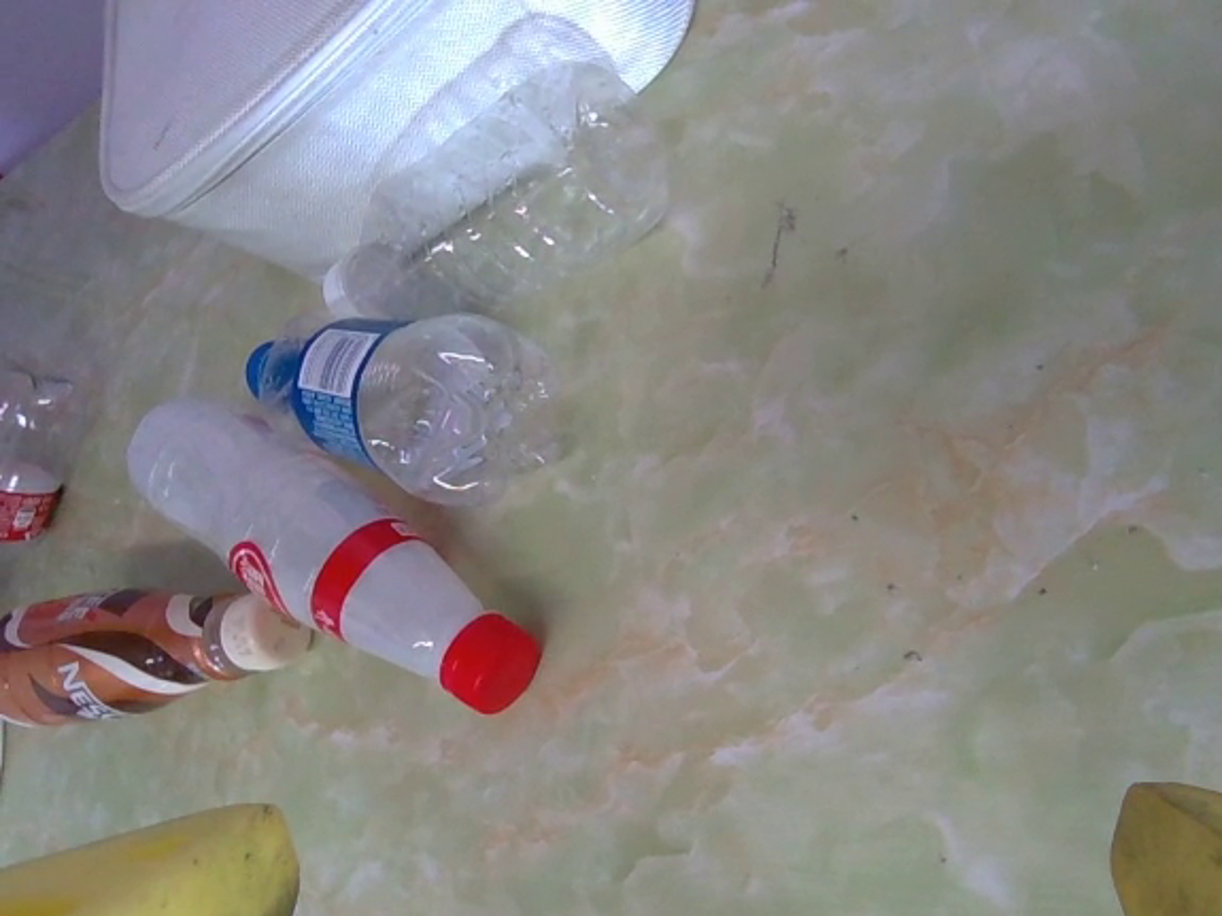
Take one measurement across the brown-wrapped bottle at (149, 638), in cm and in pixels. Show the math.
Real span ≈ 5.0 cm
Edge pixels: (143, 591), (159, 706)
Span in the image = √((159 - 143)² + (706 - 591)²) = 116 px
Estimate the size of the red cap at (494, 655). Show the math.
Real span ≈ 2.9 cm
Edge pixels: (464, 702), (516, 624)
Span in the image = √((516 - 464)² + (702 - 624)²) = 94 px
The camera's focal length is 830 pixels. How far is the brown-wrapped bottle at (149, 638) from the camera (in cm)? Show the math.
Depth = focal length × real span / span in the image = 830 × 5.0 / 116 = 35.8 cm
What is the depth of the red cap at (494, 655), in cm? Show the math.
Depth = focal length × real span / span in the image = 830 × 2.9 / 94 = 25.6 cm
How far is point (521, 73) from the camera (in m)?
0.28
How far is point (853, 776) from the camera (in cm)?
22.4
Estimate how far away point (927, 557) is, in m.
0.22
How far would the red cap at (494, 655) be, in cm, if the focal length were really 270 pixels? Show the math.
Depth = focal length × real span / span in the image = 270 × 2.9 / 94 = 8.3 cm
